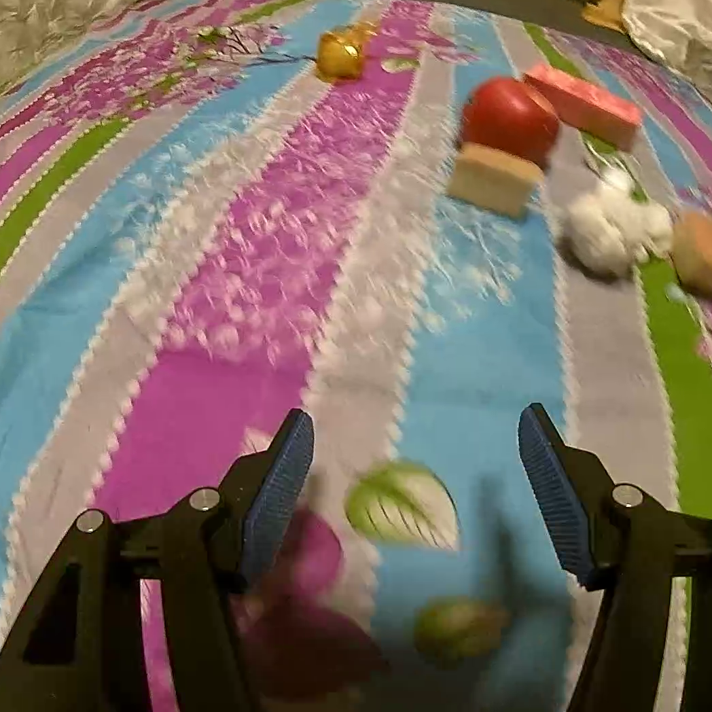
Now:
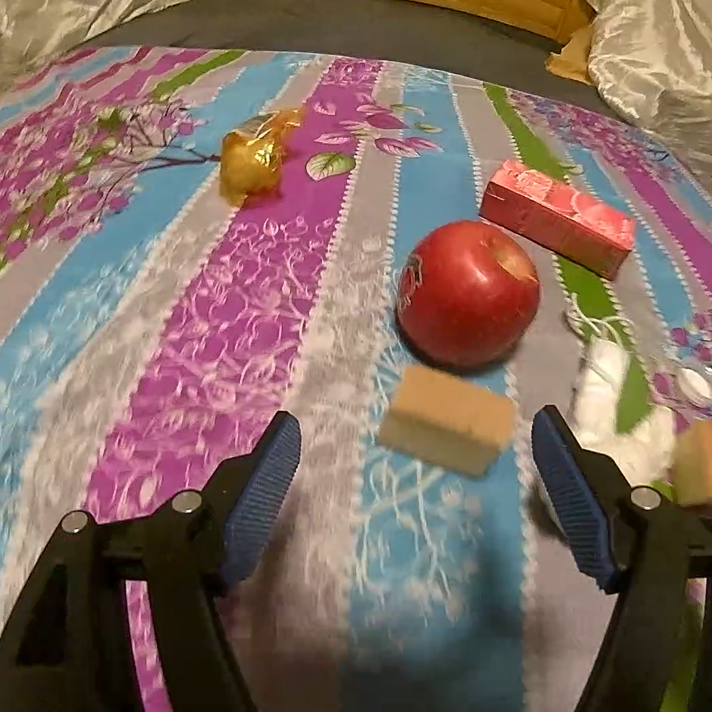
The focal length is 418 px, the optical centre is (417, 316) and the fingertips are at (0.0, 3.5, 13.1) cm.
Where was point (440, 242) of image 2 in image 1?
[486, 89]
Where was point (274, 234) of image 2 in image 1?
[362, 98]
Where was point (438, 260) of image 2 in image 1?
[486, 94]
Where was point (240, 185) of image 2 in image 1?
[332, 71]
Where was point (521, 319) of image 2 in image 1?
[544, 132]
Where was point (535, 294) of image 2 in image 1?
[556, 122]
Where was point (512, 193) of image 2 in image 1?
[542, 83]
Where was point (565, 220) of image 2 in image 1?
[584, 102]
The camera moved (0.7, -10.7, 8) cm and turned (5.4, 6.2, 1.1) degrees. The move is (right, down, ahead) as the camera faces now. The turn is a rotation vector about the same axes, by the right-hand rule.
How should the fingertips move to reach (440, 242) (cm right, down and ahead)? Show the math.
In image 1: (486, 89)
Lens distortion: too large to triangulate
Estimated depth ≈ 21.2 cm
Right of the camera = (x − centre x) × depth ÷ focal length = (440 − 417) × 21.2 ÷ 418 = 1.2 cm
Down from the camera = (y − centre y) × depth ÷ focal length = (242 − 316) × 21.2 ÷ 418 = -3.8 cm
From the fingertips = (right, down, depth) − fingertips = (1.2, -3.8, 21.2) − (0.0, 3.5, 13.1) = (1.2, -7.3, 8.1) cm
Between the fingers? no
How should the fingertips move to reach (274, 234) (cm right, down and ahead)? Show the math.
In image 1: (362, 98)
Lens distortion: too large to triangulate
Estimated depth ≈ 26.5 cm
Right of the camera ≈ -9.5 cm
Down from the camera ≈ -5.5 cm
From the fingertips = (right, down, depth) − fingertips = (-9.5, -5.5, 26.5) − (0.0, 3.5, 13.1) = (-9.5, -9.0, 13.4) cm
Between the fingers? no
